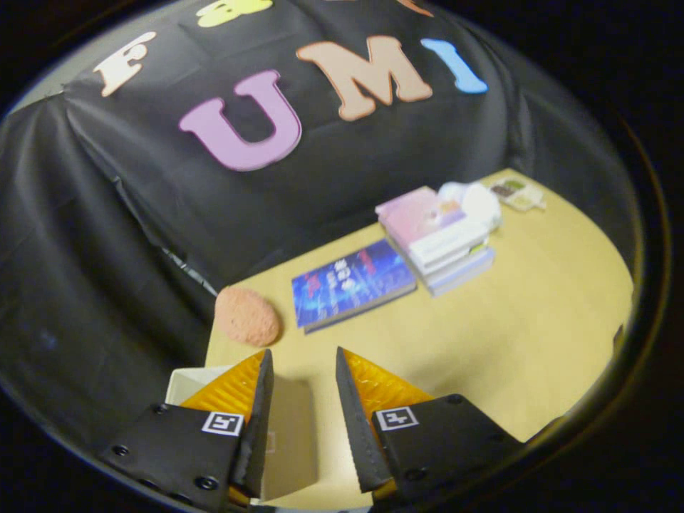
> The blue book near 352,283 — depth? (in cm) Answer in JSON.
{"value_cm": 48.2}
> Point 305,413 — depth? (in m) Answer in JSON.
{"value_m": 0.298}
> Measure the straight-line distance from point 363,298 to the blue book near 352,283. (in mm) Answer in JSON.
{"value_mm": 54}
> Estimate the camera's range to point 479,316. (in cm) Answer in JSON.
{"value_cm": 35.5}
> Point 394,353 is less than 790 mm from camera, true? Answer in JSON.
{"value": true}
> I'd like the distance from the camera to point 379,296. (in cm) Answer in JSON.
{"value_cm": 43.4}
